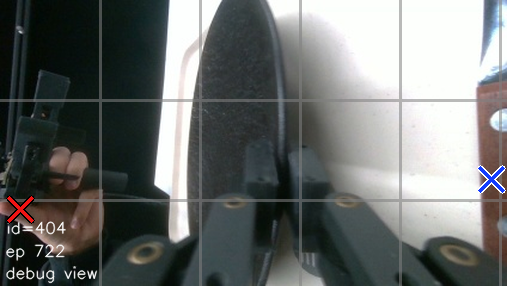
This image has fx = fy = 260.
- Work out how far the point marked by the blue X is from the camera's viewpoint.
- around 0.078 meters
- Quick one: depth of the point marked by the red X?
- around 0.269 meters
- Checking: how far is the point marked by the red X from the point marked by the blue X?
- around 0.371 meters
